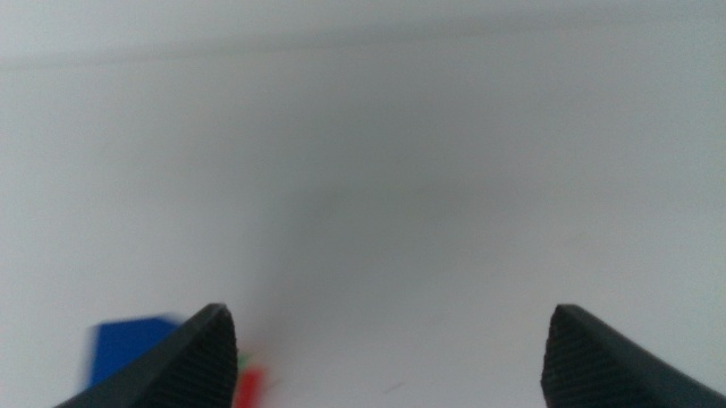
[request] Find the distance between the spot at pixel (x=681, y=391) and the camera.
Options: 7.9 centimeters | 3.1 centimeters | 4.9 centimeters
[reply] 7.9 centimeters
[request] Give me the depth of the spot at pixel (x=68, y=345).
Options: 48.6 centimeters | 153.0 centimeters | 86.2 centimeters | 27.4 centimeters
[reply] 48.6 centimeters
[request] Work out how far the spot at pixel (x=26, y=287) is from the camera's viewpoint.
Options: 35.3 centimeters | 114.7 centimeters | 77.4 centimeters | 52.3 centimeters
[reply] 52.3 centimeters
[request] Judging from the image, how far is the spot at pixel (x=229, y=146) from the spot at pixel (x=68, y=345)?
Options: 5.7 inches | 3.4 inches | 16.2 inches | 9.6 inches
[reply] 9.6 inches
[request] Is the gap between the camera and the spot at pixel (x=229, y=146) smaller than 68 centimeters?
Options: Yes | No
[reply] Yes
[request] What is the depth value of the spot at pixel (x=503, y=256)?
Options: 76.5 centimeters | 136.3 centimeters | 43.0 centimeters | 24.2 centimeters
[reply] 43.0 centimeters
